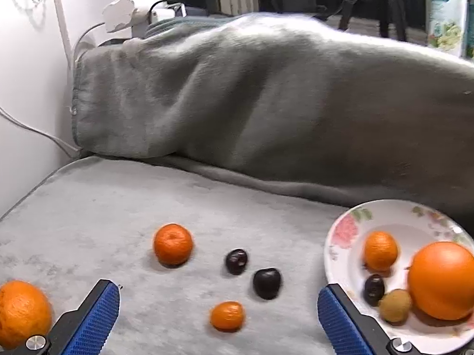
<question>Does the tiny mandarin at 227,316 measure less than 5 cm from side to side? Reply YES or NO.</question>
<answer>YES</answer>
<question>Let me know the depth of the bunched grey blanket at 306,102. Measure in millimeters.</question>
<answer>The bunched grey blanket at 306,102 sits about 268 mm away.</answer>
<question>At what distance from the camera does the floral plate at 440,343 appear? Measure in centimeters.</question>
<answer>Roughly 14.6 cm.</answer>
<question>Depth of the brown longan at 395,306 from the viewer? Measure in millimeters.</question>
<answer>Somewhere near 184 mm.</answer>
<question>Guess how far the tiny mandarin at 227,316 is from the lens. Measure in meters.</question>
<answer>Maybe 0.212 m.</answer>
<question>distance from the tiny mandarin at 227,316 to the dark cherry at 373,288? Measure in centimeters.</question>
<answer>Approximately 12.5 cm.</answer>
